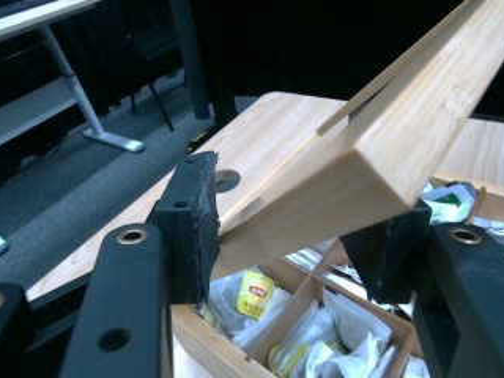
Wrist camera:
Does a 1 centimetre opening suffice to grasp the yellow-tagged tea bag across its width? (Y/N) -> N
